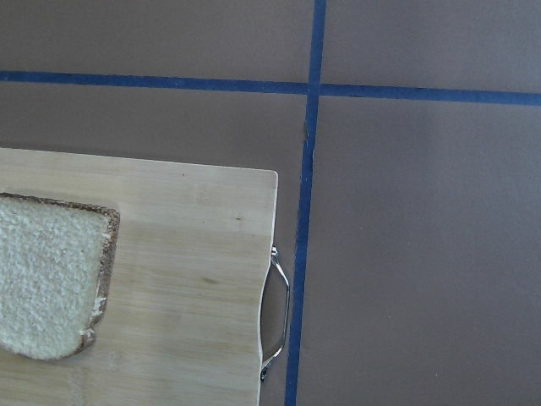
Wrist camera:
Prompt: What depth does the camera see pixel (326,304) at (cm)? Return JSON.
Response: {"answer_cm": 34.2}

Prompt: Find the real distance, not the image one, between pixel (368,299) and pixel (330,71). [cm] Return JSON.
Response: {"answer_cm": 20.1}

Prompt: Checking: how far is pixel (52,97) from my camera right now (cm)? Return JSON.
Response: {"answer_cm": 36.6}

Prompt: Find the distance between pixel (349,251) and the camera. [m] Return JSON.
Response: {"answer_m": 0.341}

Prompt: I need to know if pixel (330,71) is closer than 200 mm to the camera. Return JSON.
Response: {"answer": false}

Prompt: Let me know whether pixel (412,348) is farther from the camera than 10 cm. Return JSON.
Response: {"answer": true}

